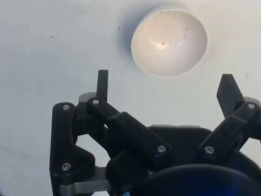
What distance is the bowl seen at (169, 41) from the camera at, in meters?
0.545 m
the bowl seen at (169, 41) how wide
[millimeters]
121 mm
